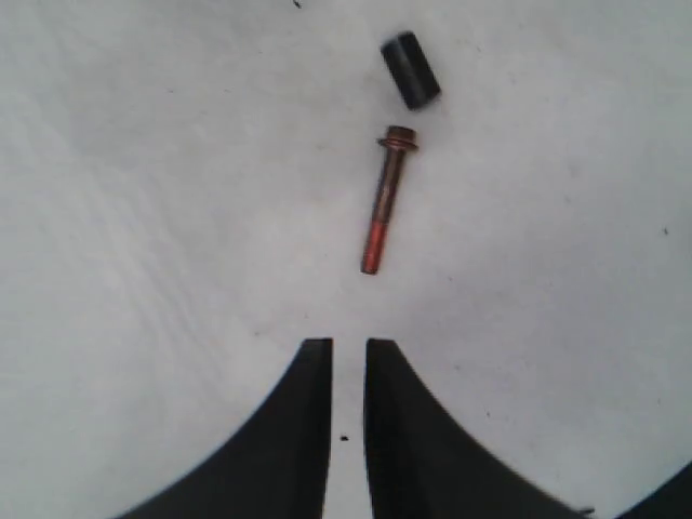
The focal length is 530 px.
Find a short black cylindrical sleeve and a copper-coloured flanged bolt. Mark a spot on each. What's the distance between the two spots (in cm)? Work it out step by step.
Short black cylindrical sleeve: at (411, 70), depth ≈ 26.4 cm
Copper-coloured flanged bolt: at (388, 199), depth ≈ 27.3 cm
Offset across the image ≈ 6.4 cm
Depth offset = 27.3 - 26.4 = 0.9 cm
Distance = √(offset across the image² + depth offset²) = √(6.4² + 0.9²) = 6.5 cm
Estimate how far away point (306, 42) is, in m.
0.283
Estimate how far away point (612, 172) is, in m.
0.298
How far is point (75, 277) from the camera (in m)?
0.261
